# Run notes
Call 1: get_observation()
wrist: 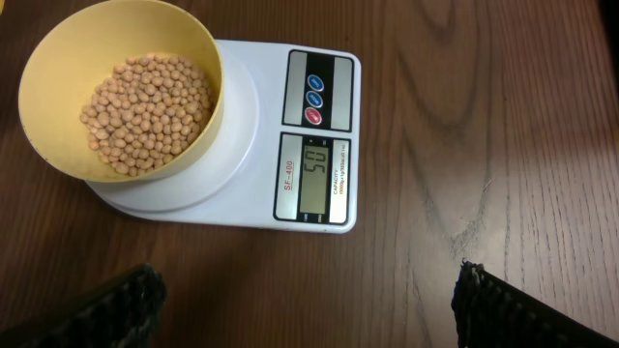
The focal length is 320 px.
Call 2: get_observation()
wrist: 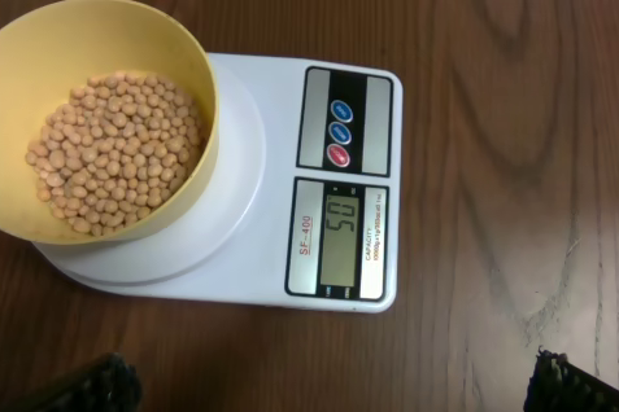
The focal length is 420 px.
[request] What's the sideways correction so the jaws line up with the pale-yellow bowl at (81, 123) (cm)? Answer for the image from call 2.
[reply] Left: 13.5 cm
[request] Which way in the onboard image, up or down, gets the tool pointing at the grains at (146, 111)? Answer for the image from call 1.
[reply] Up
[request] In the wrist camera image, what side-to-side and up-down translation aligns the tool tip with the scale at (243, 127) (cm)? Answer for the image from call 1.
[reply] Left: 5.0 cm, up: 0.1 cm
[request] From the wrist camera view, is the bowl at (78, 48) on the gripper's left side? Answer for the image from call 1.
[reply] Yes
